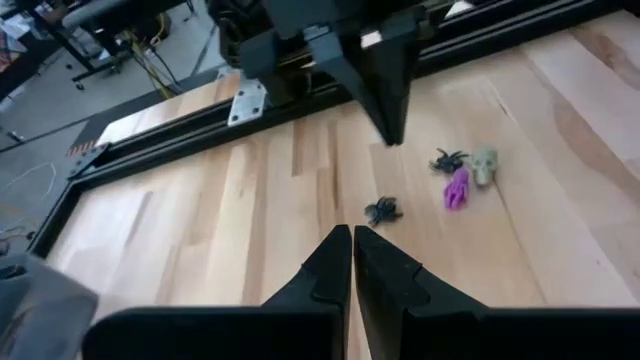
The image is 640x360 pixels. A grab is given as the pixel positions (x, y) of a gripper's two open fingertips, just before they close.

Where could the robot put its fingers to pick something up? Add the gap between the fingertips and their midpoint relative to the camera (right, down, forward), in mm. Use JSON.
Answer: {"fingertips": [[437, 182], [482, 199]], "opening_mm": 38, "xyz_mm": [110, 6, 261]}

